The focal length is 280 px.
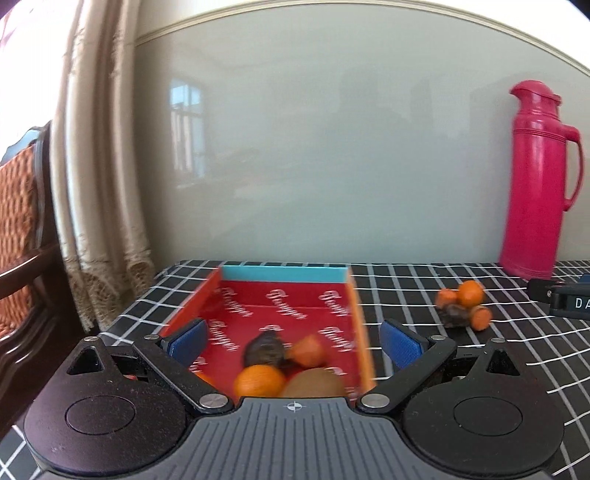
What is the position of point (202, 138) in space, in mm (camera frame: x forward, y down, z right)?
(511, -240, -190)

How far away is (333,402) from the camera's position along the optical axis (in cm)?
6.1

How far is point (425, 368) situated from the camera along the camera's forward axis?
0.239 feet

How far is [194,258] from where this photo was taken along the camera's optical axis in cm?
60.1

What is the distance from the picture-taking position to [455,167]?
458 mm

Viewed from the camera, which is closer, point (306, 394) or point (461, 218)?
point (306, 394)

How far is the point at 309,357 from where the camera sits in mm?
240

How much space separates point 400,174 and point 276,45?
1.170 feet

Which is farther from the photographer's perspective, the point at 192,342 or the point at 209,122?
the point at 209,122

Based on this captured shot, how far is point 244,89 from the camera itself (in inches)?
18.45

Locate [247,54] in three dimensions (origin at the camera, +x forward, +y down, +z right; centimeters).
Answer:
(44.0, -40.2, -9.5)

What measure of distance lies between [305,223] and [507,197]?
448mm

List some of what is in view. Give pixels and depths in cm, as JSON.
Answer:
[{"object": "kiwi", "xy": [313, 383], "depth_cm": 17.9}, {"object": "dark fruit", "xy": [265, 348], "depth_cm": 24.0}]

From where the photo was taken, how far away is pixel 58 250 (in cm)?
47.1

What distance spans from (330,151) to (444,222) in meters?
0.269

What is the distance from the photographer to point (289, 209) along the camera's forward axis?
1.758 ft

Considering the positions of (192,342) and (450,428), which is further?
(192,342)

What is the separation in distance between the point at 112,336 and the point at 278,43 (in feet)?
1.893
